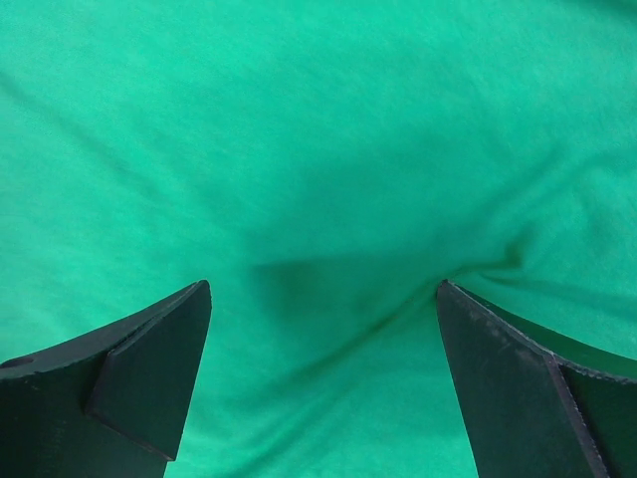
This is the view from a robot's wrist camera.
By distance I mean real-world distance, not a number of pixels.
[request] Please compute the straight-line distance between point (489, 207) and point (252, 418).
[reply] 5.7 inches
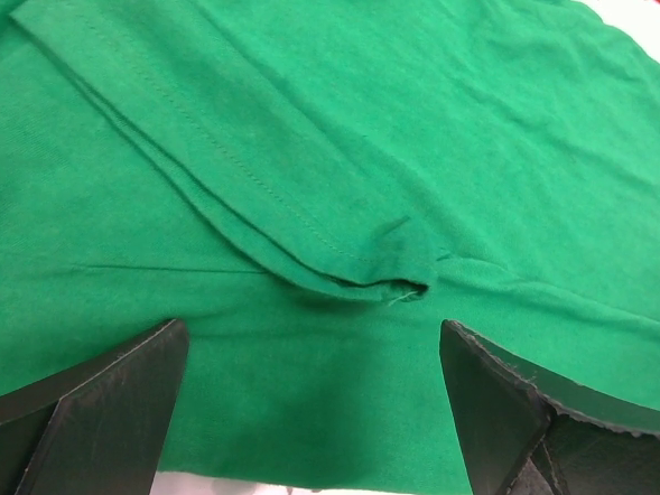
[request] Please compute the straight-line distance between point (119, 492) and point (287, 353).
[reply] 3.0 inches
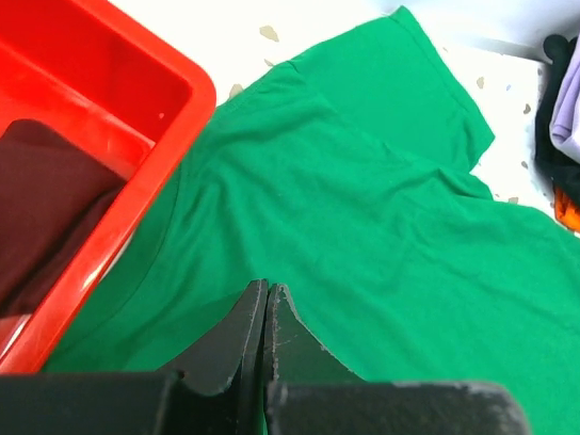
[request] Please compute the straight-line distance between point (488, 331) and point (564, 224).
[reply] 6.8 inches
